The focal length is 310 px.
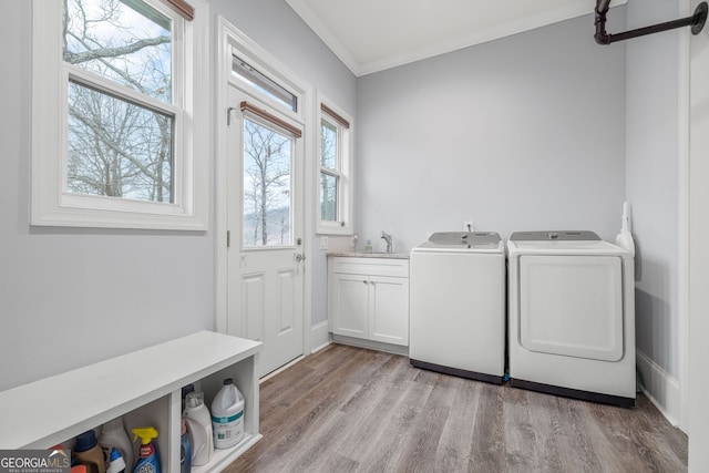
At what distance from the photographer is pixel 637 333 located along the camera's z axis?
2119 millimetres

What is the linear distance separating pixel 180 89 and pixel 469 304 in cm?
222

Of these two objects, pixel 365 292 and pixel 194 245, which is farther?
pixel 365 292

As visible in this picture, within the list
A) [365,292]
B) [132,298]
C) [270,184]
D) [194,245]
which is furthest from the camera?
[365,292]

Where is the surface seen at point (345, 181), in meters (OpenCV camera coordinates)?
(-0.10, -0.59, 3.26)

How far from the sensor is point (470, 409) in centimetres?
177

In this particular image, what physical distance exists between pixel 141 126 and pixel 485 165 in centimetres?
258

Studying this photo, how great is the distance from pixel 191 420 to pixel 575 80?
3431mm

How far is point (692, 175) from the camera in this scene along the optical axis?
722 millimetres

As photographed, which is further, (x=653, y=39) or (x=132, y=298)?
(x=653, y=39)

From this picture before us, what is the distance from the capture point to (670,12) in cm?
170

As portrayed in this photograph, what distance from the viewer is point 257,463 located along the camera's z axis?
1334 mm

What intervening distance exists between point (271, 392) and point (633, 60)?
3.39m

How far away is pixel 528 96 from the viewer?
2627 mm

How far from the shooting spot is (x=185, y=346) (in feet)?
4.81

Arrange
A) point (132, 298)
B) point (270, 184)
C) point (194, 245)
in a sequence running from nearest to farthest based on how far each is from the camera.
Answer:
point (132, 298), point (194, 245), point (270, 184)

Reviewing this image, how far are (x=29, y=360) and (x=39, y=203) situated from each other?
1.85 ft

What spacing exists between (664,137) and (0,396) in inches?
127

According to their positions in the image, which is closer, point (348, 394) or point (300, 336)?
point (348, 394)

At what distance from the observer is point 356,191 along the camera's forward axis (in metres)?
3.35

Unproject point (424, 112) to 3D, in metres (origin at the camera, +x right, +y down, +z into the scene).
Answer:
(0.70, -1.23, 3.02)

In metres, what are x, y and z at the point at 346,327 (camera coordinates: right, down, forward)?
(-0.08, 0.83, 2.79)

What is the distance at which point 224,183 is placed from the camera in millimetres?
1828
